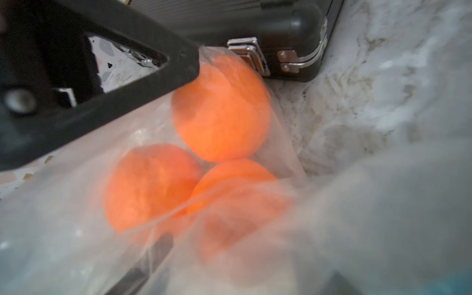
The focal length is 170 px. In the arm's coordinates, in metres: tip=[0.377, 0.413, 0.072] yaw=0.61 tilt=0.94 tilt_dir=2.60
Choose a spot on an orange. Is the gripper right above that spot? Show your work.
Orange: at (220, 106)
Going straight down, the gripper lands at: (262, 233)
Gap right in the image ≈ -0.001 m
Gap up in the image ≈ 0.075 m
Image right, in the arm's axes = (cos(yaw), sin(yaw)) = (cos(0.61), sin(0.61)) = (0.820, 0.573)
Image up, in the arm's axes = (-sin(yaw), cos(yaw)) = (-0.573, 0.820)
Move = gap right * image right + gap up * image up = -0.001 * (0.820, 0.573) + 0.075 * (-0.573, 0.820) = (-0.044, 0.061) m
Goal = tip + move = (0.377, 0.413) + (-0.044, 0.061) = (0.333, 0.474) m
Length of the move = sqrt((-0.044)^2 + 0.061^2) = 0.075 m
Lined up (within 0.02 m)? 0.075 >= 0.02, so no
